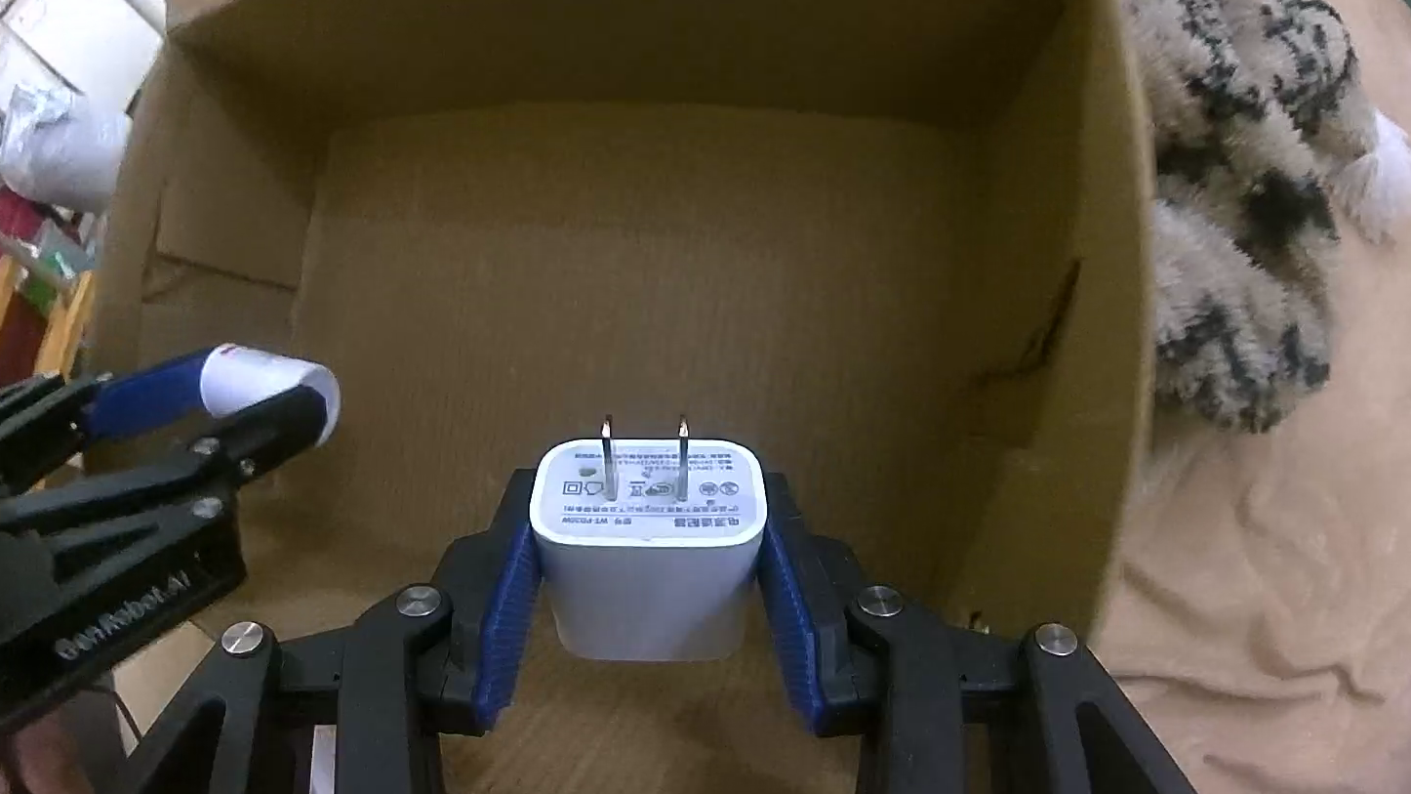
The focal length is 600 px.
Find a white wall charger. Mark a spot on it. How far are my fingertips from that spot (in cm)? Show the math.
Where the fingertips would meet: at (657, 504), depth ≈ 12.9 cm
White wall charger: at (650, 540), depth ≈ 9.6 cm
Forward = object depth - fingertip depth = 9.6 - 12.9 = -3.3 cm
Right of the fingertips ≈ -0.2 cm
Down from the fingertips ≈ -0.3 cm
Total distance = √(forward² + right² + down²) = √((-3.3)² + (-0.2)² + (-0.3)²) = 3.3 cm
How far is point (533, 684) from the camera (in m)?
0.139
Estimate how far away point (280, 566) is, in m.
0.171
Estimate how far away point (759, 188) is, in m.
0.190
